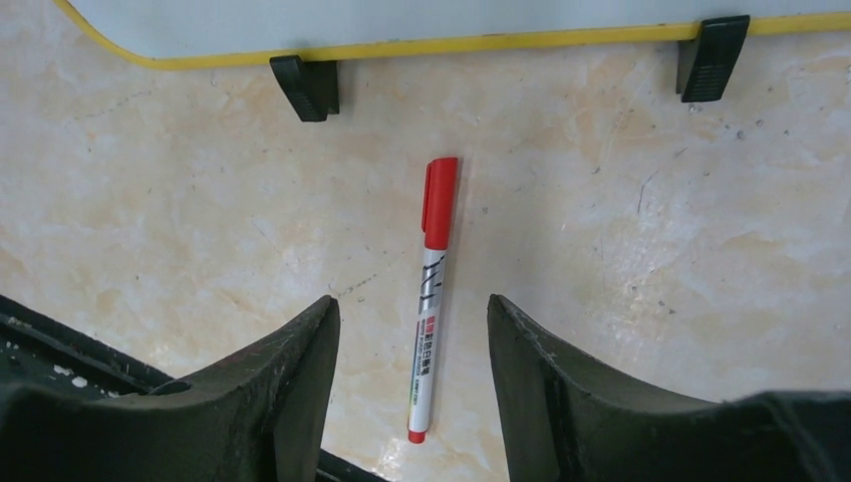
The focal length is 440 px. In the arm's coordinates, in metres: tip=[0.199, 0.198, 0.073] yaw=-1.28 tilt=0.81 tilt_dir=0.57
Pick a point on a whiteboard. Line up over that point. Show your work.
Whiteboard: at (161, 29)
Spot straight below the gripper: (451, 274)
Offset right in the picture ≈ -0.118 m
Offset up in the picture ≈ 0.107 m
Picture right, in the arm's axes = (cos(yaw), sin(yaw)) = (cos(-1.28), sin(-1.28)) = (0.287, -0.958)
Picture up, in the arm's axes = (-sin(yaw), cos(yaw)) = (0.958, 0.287)
Move = offset right × picture right + offset up × picture up = -0.118 × (0.287, -0.958) + 0.107 × (0.958, 0.287) = (0.069, 0.144) m
Target = tip + move = (0.199, 0.198) + (0.069, 0.144) = (0.268, 0.342) m
Distance to move = √(0.069² + 0.144²) = 0.160 m
Lined up before moving (within 0.02 m)? 0.160 ≥ 0.02, so no
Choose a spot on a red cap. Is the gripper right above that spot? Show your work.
Red cap: at (442, 171)
Spot straight below the gripper: (451, 274)
Offset right in the picture ≈ -0.003 m
Offset up in the picture ≈ 0.049 m
Picture right, in the arm's axes = (cos(yaw), sin(yaw)) = (cos(-1.28), sin(-1.28)) = (0.287, -0.958)
Picture up, in the arm's axes = (-sin(yaw), cos(yaw)) = (0.958, 0.287)
Move = offset right × picture right + offset up × picture up = -0.003 × (0.287, -0.958) + 0.049 × (0.958, 0.287) = (0.046, 0.017) m
Target = tip + move = (0.199, 0.198) + (0.046, 0.017) = (0.245, 0.215) m
Distance to move = √(0.046² + 0.017²) = 0.049 m
Lined up (within 0.02 m)? 0.049 ≥ 0.02, so no
